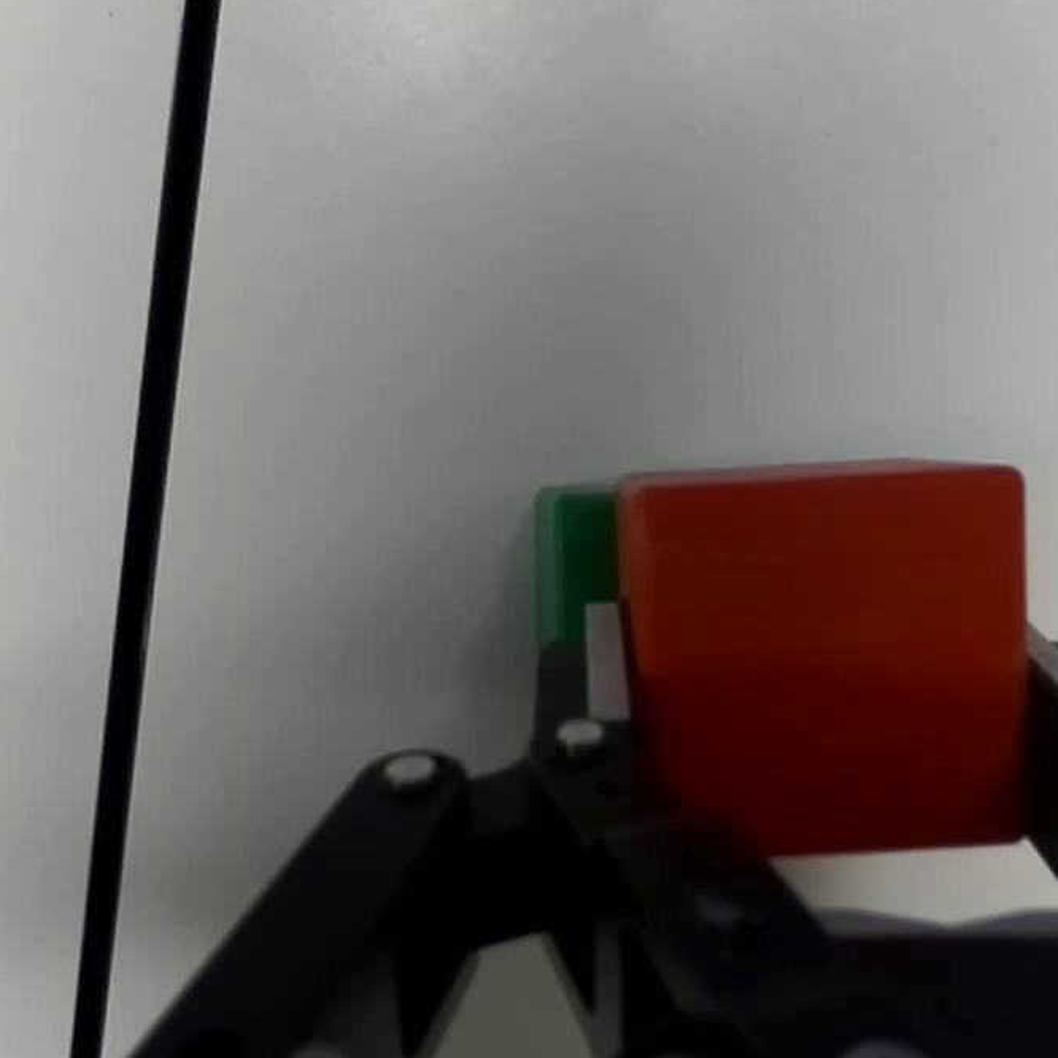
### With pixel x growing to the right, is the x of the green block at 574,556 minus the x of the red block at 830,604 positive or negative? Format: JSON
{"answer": "negative"}

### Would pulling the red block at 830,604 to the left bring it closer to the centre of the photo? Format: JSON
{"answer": "yes"}

